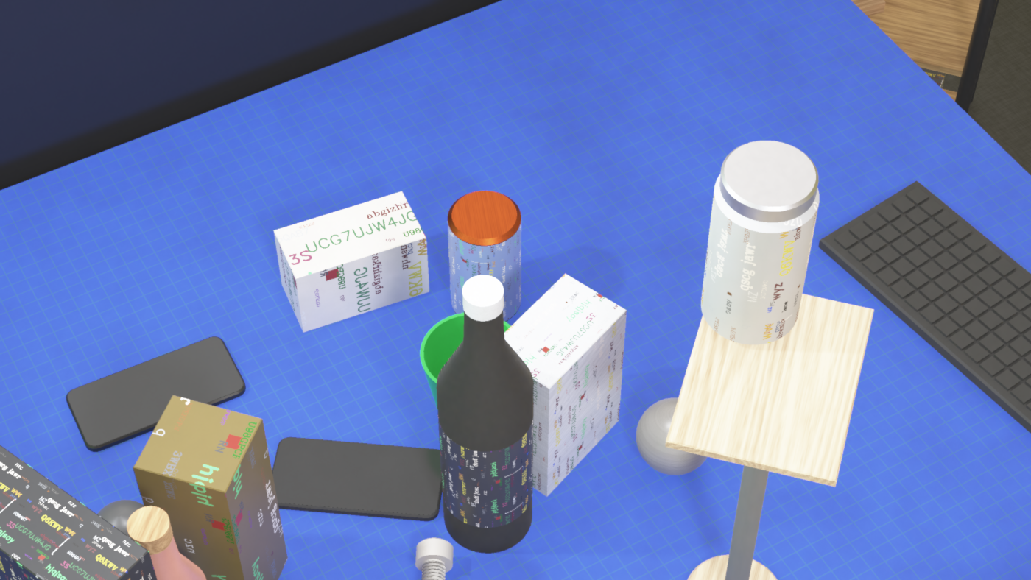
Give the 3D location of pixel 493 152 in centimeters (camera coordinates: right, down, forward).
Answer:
(-2.3, -13.8, 186.3)

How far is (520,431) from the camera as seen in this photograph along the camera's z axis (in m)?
1.447

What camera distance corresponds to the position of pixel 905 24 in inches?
104.70

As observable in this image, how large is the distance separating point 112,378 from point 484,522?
38.5 centimetres

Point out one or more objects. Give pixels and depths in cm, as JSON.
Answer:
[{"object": "phone", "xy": [150, 391], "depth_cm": 166.2}, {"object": "jar", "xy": [759, 241], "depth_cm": 121.8}]

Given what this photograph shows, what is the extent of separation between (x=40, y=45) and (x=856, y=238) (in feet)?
2.617

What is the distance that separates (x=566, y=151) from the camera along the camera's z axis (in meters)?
1.864

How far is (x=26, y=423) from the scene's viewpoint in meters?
1.649

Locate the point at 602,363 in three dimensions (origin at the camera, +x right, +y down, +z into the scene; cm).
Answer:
(7.3, 6.1, 154.6)

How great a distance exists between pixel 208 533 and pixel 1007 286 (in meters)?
0.784

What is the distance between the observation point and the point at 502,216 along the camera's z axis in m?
1.644

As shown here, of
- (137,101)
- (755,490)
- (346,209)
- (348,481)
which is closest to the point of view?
(755,490)

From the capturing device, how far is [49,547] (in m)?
1.211

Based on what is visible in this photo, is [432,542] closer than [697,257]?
Yes

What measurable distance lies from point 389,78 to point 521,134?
16.0 centimetres

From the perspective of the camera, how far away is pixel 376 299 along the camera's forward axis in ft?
5.652

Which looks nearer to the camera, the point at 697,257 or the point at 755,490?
the point at 755,490

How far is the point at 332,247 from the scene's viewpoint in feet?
5.504
